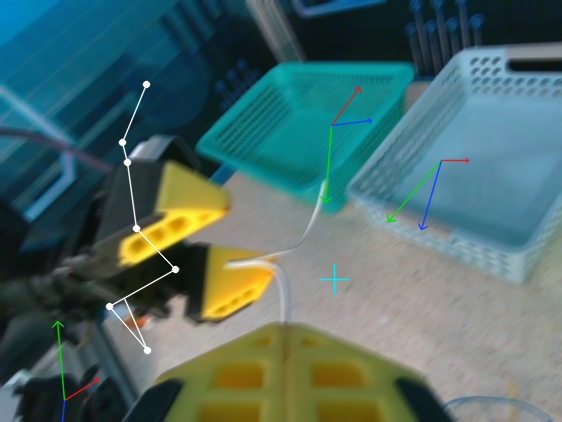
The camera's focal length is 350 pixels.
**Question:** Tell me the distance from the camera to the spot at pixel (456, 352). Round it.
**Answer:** 0.34m.

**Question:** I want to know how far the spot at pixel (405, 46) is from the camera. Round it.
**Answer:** 0.63m.

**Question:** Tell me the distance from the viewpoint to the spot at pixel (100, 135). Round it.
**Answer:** 0.63m.

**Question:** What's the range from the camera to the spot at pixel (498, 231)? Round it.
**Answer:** 0.39m.

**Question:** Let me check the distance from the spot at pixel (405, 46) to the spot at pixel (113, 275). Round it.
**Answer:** 0.65m.

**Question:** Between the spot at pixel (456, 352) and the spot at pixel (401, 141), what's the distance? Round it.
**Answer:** 0.27m.

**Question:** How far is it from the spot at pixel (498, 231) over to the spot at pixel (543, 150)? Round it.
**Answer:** 0.13m.

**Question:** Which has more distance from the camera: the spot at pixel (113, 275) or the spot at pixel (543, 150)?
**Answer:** The spot at pixel (543, 150).

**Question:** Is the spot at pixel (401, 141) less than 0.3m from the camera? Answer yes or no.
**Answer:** No.

